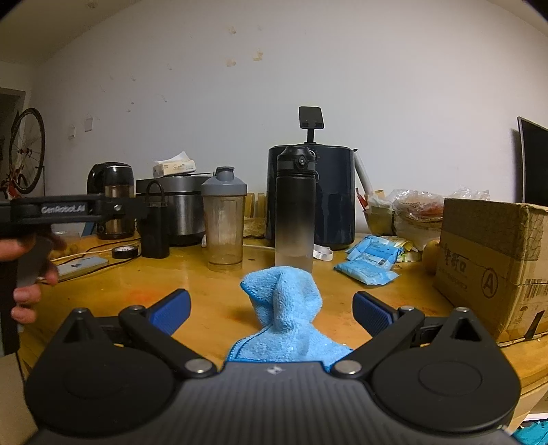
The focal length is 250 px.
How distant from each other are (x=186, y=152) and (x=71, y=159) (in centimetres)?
102.2

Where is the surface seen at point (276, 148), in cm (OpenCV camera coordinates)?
(1.2, -22.5, 67.7)

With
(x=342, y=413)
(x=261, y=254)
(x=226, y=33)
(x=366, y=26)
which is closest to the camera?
(x=342, y=413)

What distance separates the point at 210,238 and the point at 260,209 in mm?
582

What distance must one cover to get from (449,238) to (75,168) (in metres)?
1.982

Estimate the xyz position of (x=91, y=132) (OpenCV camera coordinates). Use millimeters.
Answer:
(-1190, -639, 1268)

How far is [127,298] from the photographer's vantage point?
0.342m

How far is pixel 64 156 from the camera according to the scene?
4.411ft

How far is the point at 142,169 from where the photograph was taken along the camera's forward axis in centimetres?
122.6

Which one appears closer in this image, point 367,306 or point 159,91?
point 367,306

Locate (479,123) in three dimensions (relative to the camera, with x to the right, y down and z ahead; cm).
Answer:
(101.8, -52.7, 85.6)

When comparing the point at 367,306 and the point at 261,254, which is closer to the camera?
the point at 367,306

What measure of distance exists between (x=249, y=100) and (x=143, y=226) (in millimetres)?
807

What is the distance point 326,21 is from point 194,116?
2.729 ft

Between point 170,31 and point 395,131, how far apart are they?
1377mm

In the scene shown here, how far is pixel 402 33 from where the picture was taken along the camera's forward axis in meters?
0.855

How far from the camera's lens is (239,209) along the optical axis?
0.498 metres

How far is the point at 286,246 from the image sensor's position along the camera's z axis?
18.36 inches

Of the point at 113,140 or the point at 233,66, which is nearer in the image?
the point at 233,66

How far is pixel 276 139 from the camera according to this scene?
42.43 inches

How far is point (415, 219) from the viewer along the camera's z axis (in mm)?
516

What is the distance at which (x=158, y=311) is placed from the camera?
9.6 cm

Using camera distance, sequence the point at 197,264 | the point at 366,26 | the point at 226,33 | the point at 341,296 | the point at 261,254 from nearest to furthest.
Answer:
1. the point at 341,296
2. the point at 197,264
3. the point at 261,254
4. the point at 366,26
5. the point at 226,33
